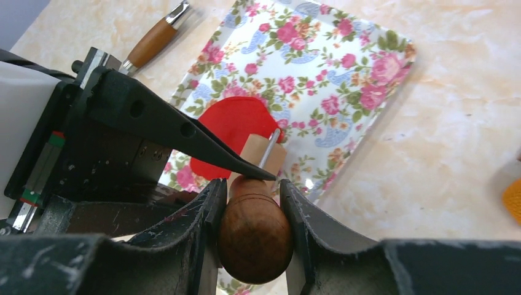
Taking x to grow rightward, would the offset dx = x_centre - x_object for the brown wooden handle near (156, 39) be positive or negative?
Positive
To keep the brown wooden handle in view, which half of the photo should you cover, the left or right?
Right
